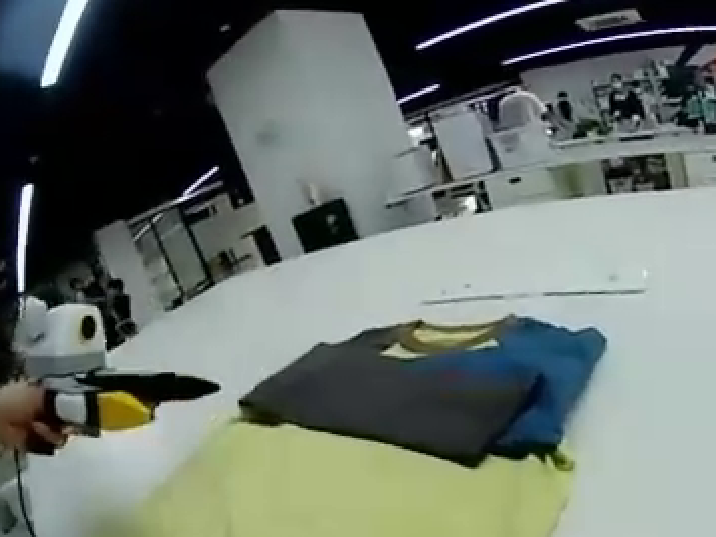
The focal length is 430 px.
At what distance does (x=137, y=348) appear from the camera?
4.112 ft

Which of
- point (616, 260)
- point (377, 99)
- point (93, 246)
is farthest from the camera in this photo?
point (93, 246)

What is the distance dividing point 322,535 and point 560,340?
238 mm

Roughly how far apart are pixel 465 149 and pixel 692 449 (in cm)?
242.6

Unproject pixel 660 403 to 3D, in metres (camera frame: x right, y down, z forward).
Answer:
(0.198, 0.077, 0.215)

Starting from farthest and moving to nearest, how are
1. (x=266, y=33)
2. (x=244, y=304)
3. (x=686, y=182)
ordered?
(x=266, y=33), (x=686, y=182), (x=244, y=304)

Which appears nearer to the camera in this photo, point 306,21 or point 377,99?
point 306,21

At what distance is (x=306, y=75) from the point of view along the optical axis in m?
2.860

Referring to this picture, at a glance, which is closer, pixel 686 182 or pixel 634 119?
pixel 686 182

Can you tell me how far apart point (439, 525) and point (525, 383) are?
0.128 metres

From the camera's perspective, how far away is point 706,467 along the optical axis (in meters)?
0.151

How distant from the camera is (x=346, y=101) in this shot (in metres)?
3.084

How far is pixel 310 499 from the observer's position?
10.08 inches

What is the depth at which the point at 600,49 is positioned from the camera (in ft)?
15.368

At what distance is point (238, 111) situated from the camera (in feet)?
10.903

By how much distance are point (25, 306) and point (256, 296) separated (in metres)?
0.849

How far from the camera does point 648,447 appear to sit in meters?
0.187

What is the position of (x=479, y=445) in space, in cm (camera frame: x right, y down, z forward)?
(7.7, 11.0, 24.2)

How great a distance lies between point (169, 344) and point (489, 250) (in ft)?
2.743

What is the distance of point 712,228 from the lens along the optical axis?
1.505ft

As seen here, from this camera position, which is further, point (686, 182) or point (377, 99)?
point (377, 99)

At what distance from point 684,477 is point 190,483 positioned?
0.389 metres

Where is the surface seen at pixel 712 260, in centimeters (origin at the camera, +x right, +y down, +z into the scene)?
(40.2, -3.9, 36.6)
